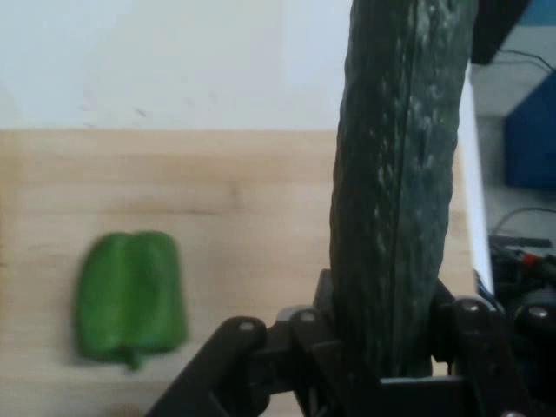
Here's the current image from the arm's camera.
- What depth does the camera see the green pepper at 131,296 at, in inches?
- Approximately 12.5 inches.
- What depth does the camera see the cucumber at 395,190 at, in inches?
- Approximately 5.4 inches.
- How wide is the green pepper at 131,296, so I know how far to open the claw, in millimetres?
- I'd estimate 65 millimetres.
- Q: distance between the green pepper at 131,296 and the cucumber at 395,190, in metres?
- The distance is about 0.225 metres.
